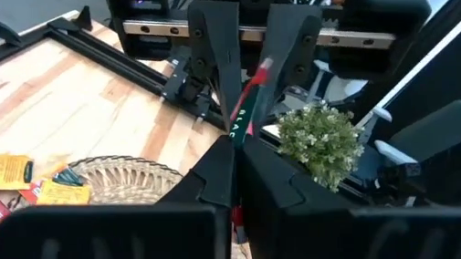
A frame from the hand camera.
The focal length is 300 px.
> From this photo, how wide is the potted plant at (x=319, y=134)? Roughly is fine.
roughly 18 centimeters
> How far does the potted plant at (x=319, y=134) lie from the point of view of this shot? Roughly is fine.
Maybe 62 centimeters.
